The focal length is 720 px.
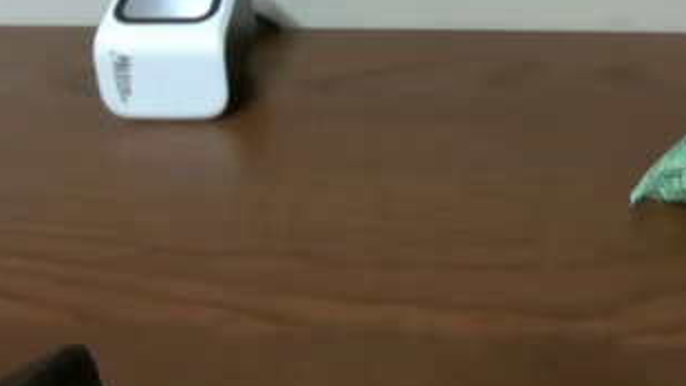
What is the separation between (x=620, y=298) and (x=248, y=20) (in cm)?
35.0

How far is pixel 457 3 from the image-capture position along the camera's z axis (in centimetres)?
59.1

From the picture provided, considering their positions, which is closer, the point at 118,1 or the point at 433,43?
the point at 118,1

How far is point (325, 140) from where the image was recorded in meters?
0.474

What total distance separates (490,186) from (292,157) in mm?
127

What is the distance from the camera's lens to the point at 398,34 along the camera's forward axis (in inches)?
23.86

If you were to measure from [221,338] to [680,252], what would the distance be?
0.229m

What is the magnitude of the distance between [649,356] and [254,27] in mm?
408

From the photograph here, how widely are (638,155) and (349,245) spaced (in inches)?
7.51

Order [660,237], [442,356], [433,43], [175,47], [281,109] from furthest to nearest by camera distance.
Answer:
1. [433,43]
2. [281,109]
3. [175,47]
4. [660,237]
5. [442,356]

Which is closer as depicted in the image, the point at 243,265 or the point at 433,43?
the point at 243,265

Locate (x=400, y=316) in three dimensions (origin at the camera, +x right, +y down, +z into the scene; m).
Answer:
(0.028, 0.057, 0.339)

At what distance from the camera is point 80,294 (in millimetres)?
375

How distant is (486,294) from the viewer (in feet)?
1.129

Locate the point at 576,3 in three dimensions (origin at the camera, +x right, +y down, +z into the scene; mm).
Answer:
(196, -159, 570)

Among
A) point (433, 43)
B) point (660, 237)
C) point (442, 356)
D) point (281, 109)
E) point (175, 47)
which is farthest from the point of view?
point (433, 43)

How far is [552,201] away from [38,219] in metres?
0.290

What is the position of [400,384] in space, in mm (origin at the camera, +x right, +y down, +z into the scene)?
(25, 80, 307)

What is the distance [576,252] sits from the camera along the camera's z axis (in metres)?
0.360

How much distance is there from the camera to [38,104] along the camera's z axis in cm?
55.0

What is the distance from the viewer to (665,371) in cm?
29.4

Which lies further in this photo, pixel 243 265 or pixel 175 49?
pixel 175 49

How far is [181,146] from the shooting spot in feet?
1.582
